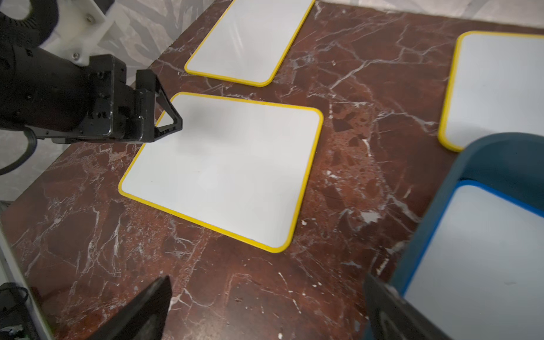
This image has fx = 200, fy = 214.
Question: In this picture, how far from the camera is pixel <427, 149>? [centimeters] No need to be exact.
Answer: Maybe 26 centimeters.

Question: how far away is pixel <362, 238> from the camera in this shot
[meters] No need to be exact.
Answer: Depth: 0.23 meters.

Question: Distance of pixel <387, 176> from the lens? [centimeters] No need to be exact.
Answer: Looks like 26 centimeters.

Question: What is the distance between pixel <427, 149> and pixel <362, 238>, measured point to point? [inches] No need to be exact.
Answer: That's roughly 6 inches.

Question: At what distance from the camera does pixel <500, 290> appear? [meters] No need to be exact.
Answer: The depth is 0.18 meters.

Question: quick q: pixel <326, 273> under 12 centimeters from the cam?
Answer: no

